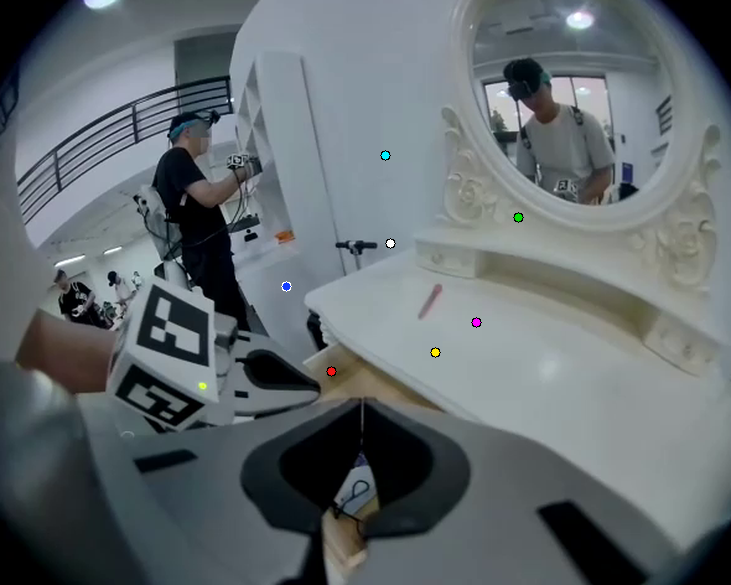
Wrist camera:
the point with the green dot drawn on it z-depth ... 35 cm.
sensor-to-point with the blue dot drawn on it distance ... 102 cm.
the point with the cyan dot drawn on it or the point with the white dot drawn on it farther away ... The point with the white dot drawn on it.
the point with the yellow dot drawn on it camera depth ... 25 cm.
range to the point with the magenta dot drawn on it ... 29 cm.
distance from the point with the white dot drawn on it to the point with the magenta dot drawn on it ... 56 cm.
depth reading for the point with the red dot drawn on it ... 40 cm.
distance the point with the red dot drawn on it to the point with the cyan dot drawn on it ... 73 cm.
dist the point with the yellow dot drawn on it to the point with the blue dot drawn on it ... 95 cm.
